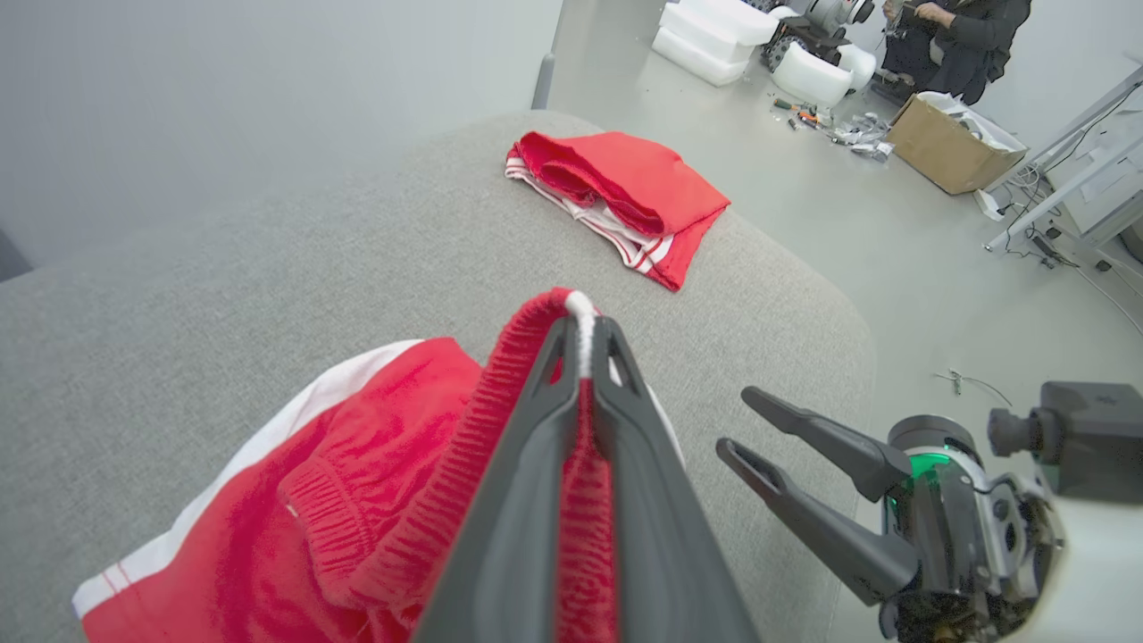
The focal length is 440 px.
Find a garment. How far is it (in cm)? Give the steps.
Location: (609, 175)
Edges: (557, 139), (698, 245)
Span in pixels = √((698 - 557)² + (245 - 139)²) = 176 px
True span ≈ 16.2 cm
Depth = focal length × true span / span in pixels = 440 × 16.2 / 176 = 40.5 cm
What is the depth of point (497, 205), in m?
0.376
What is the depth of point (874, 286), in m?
1.308
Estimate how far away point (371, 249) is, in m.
0.305
